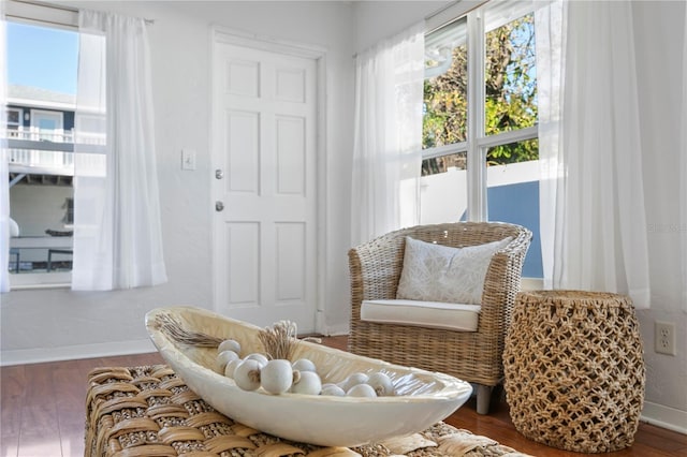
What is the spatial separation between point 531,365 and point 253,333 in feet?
3.79

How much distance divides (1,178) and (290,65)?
1.96 m

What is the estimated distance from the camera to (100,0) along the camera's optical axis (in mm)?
3141

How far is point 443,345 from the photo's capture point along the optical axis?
2.22m

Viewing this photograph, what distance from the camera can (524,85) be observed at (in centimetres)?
276

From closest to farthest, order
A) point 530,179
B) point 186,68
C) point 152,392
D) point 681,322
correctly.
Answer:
point 152,392, point 681,322, point 530,179, point 186,68

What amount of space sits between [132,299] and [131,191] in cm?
66

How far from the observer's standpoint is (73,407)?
220 cm

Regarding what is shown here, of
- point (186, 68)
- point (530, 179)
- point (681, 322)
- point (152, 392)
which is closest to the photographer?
point (152, 392)

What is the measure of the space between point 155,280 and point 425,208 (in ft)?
5.56

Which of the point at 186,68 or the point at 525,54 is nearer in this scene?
the point at 525,54

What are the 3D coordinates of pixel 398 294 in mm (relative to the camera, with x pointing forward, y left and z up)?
(2656, -272, -325)

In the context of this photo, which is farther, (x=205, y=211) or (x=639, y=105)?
(x=205, y=211)

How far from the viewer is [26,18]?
9.96ft

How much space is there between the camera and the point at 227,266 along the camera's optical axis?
11.9 feet

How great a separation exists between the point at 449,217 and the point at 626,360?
63.1 inches

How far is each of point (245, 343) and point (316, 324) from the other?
2.95m

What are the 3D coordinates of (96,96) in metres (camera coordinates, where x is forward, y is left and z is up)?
(3.05, 1.40, 0.75)

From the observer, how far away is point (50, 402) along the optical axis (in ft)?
7.40

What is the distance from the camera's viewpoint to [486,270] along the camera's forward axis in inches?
88.7

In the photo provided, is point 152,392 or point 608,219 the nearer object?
point 152,392

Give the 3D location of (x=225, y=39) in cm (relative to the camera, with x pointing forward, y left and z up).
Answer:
(358, 78, 126)

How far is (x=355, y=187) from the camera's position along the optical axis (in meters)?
3.73
